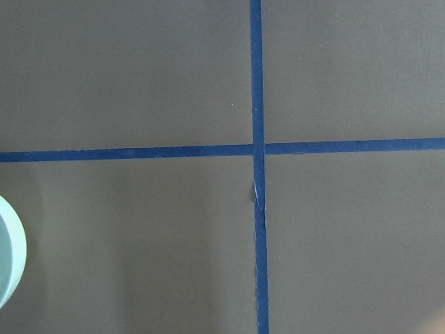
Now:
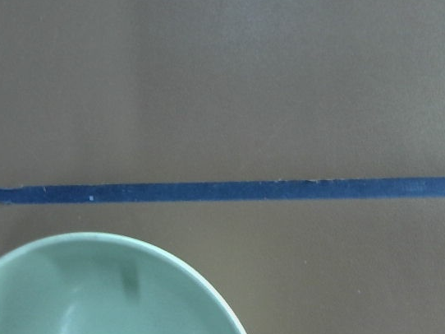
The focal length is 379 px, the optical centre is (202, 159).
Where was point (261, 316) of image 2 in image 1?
[50, 222]
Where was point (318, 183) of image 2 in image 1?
[79, 151]
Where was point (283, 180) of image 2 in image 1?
[62, 150]
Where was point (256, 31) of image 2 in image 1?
[49, 67]
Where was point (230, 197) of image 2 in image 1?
[34, 160]
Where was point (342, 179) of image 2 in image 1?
[92, 149]
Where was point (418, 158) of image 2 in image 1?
[130, 137]
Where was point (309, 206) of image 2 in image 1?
[74, 164]
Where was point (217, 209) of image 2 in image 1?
[28, 166]
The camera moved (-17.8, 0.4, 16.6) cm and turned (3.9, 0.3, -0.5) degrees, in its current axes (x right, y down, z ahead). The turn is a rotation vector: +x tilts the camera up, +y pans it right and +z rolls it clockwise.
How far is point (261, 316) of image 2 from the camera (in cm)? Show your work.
Match in image 1: (50, 222)
Lens distortion: small
Corrected for the turn = (50, 222) rotated by (-3.9, -0.3, 0.5) degrees = (45, 248)
Disparity in x = 45 - 261 = -216 px
Pixels from centre = 45 - 202 = -157 px
Depth = (focal length * move right - pixels from centre * move ahead) / disparity = (379 * (-17.8) - (-157) * 16.6) / (-216) = (-6746.2 - (-2606.2)) / (-216) = -4140 / (-216) = 19.2 cm
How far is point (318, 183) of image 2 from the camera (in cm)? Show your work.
Match in image 1: (79, 151)
Lens distortion: small
Corrected for the turn = (79, 151) rotated by (-3.9, -0.3, 0.5) degrees = (77, 176)
Disparity in x = 77 - 318 = -241 px
Pixels from centre = 77 - 202 = -125 px
Depth = (focal length * move right - pixels from centre * move ahead) / disparity = (379 * (-17.8) - (-125) * 16.6) / (-241) = (-6746.2 - (-2075)) / (-241) = -4671.2 / (-241) = 19.4 cm
